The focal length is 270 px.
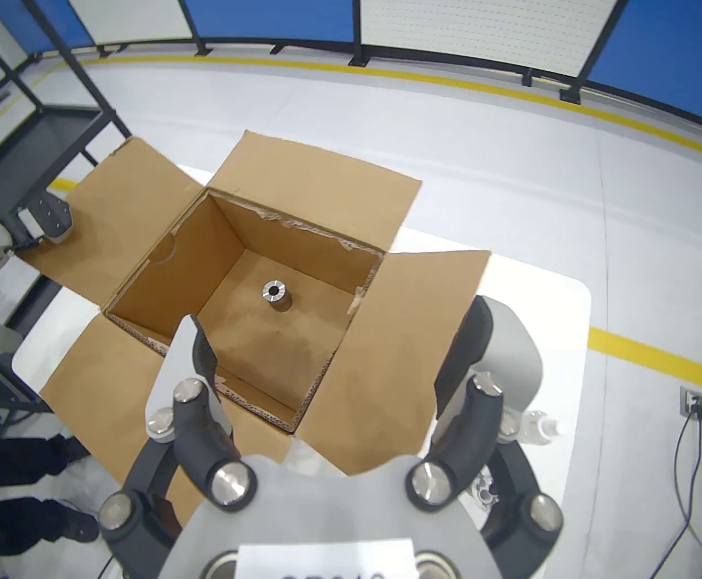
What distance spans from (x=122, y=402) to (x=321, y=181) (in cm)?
35.3

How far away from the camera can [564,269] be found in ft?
3.927

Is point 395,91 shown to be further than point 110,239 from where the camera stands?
Yes

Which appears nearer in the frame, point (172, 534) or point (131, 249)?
point (172, 534)

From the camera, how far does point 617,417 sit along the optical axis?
2.928ft

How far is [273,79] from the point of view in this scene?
2003mm

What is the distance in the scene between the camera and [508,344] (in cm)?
7.9

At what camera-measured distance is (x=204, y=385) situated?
8.4cm

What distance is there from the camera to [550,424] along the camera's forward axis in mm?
277

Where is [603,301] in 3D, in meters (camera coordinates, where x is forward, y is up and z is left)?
(1.119, -0.054, -1.087)

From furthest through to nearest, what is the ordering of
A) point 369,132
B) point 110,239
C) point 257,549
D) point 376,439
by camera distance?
1. point 369,132
2. point 110,239
3. point 376,439
4. point 257,549

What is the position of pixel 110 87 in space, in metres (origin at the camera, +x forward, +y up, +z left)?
(2.161, 1.846, 2.199)

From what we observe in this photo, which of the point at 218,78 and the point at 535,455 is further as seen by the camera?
the point at 218,78

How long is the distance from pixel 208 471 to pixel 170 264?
423 millimetres

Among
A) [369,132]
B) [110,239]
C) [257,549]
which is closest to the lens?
[257,549]

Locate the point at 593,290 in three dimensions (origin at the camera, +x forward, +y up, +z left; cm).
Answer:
(114.3, -1.0, -106.1)

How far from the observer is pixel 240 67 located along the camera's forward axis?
2111mm

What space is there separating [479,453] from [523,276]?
49.9cm

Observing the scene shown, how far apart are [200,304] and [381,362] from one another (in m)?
0.391

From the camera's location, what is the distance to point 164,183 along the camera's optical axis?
1.231ft

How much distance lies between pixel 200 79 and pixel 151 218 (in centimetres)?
256.1

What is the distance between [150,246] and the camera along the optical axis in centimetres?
36.2

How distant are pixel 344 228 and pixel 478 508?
408 millimetres
